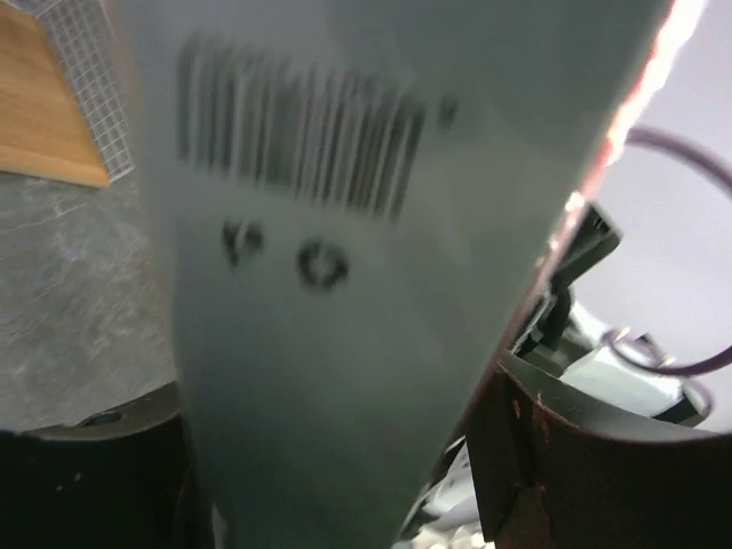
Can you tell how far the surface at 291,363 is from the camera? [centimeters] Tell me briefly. In camera coordinates, the surface at 291,363 has a depth of 6.3 cm.
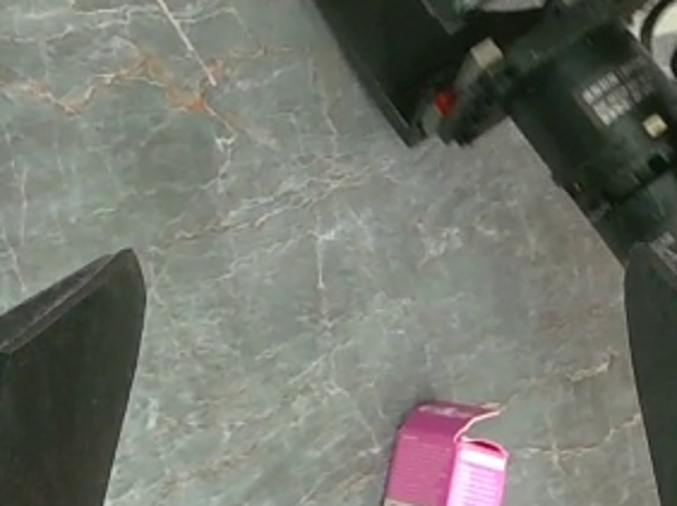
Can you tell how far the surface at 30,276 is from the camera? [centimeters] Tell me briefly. In camera coordinates, the surface at 30,276 has a depth of 33.0 cm.
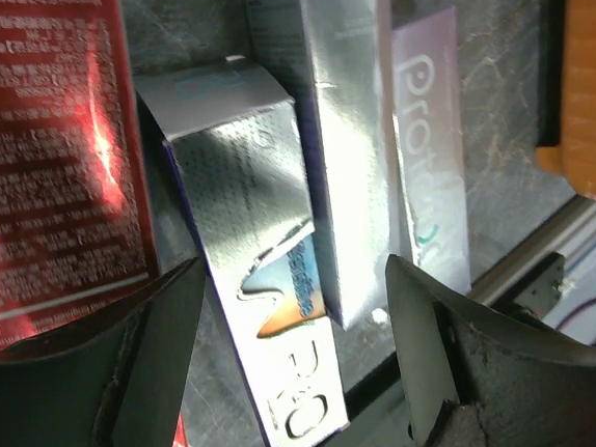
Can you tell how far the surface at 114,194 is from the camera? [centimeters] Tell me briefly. In camera coordinates, the surface at 114,194 has a depth of 12.1 cm.
